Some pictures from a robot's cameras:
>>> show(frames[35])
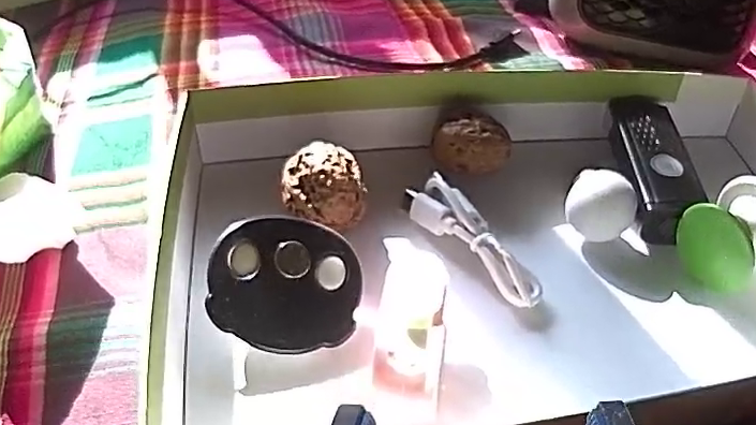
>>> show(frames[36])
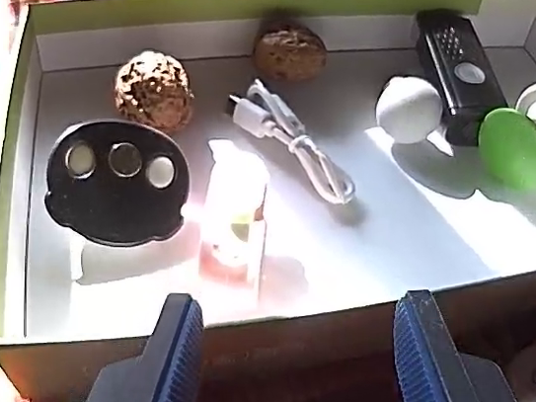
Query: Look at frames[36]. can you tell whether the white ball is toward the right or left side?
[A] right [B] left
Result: A
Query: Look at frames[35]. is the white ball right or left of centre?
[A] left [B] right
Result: B
